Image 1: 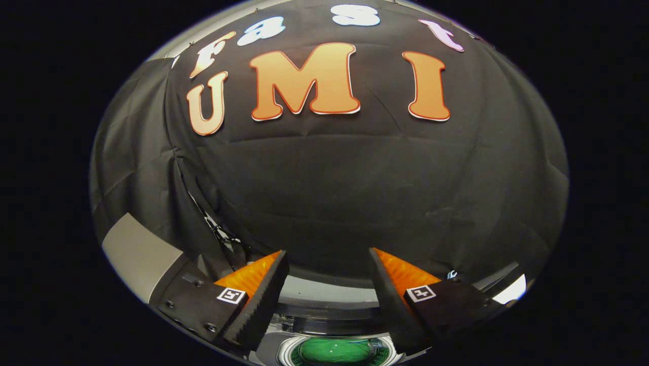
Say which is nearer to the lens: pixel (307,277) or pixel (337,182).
Pixel (337,182).

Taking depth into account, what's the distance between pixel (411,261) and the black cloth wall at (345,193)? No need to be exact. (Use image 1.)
0.57 m.

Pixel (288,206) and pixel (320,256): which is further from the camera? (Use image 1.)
Pixel (320,256).

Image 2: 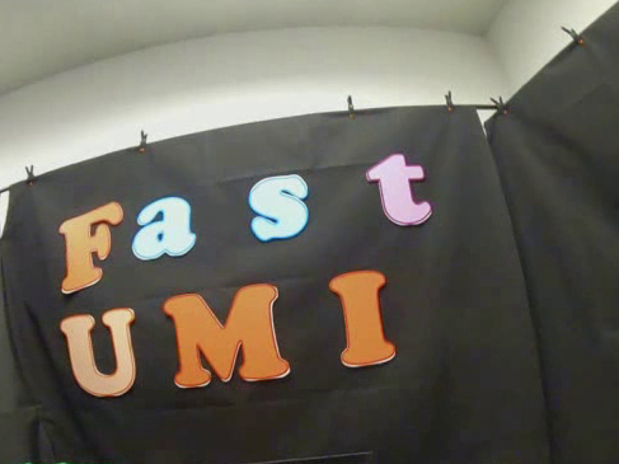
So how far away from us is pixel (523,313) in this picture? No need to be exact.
1.22 m.

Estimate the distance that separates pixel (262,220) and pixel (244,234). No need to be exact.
0.08 m.

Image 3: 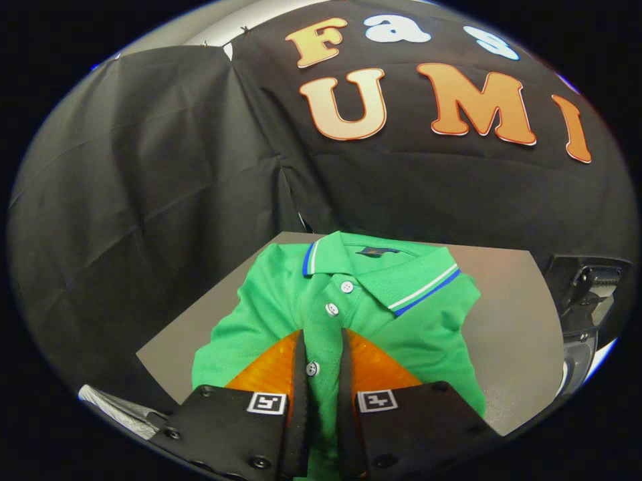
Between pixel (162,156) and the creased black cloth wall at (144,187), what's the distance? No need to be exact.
0.14 m.

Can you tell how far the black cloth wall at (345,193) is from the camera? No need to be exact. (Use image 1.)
0.59 m.

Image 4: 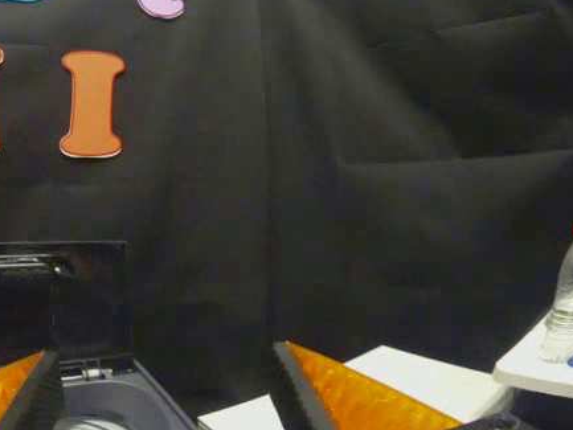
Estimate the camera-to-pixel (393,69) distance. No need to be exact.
1.25 m.

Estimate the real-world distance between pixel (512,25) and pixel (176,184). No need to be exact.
1.09 m.

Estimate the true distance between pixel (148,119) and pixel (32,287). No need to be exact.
0.73 m.

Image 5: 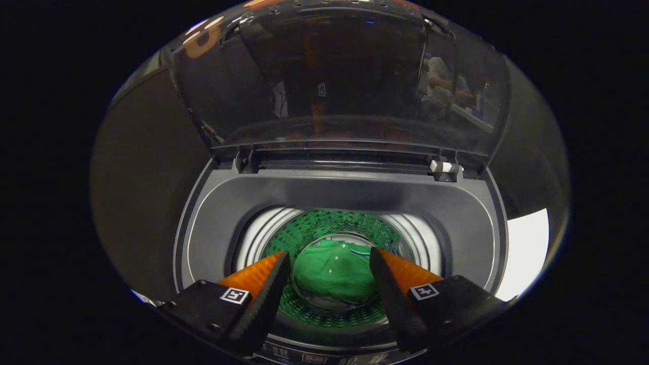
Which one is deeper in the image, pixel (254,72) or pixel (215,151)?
Pixel (215,151).

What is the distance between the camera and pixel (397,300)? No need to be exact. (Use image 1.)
0.07 m.

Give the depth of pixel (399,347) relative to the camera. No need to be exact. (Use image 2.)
1.19 m.

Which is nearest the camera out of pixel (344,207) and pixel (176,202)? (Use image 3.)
Pixel (176,202).

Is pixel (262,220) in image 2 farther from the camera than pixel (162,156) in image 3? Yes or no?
Yes.

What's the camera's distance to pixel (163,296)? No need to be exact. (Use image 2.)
1.33 m.

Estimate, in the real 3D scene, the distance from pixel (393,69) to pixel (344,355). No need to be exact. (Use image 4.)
1.03 m.

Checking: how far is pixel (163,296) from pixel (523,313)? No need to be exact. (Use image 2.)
1.20 m.

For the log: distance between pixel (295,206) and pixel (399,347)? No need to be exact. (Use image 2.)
0.64 m.

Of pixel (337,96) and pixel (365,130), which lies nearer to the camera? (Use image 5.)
Pixel (337,96).

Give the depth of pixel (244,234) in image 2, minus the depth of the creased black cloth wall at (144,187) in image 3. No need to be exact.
0.88 m.

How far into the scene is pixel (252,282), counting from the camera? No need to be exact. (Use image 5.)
0.09 m.

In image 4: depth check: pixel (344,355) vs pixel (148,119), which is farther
Pixel (344,355).

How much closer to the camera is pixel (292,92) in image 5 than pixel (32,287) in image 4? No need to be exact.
0.38 m.

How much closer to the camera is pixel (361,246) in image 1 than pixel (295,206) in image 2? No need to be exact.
0.73 m.

